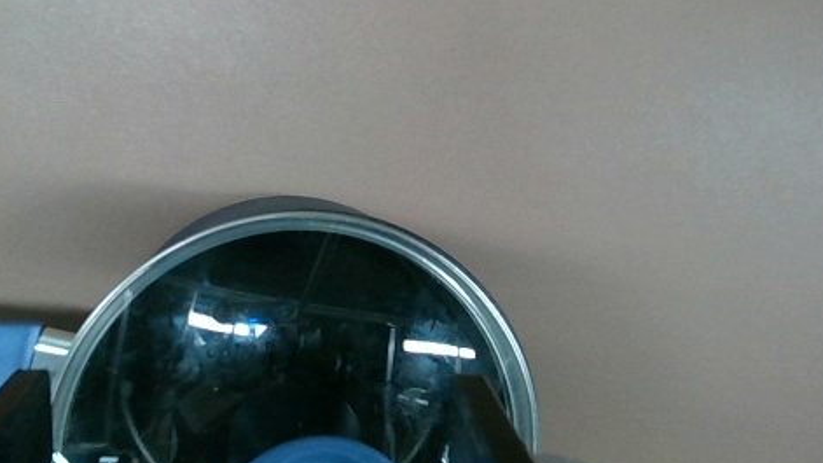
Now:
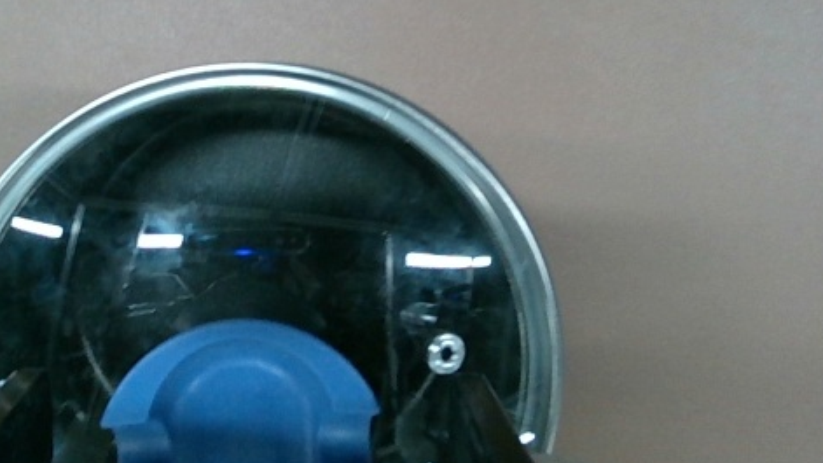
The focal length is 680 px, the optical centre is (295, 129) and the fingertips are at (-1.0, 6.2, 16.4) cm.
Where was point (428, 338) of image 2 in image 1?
[420, 419]
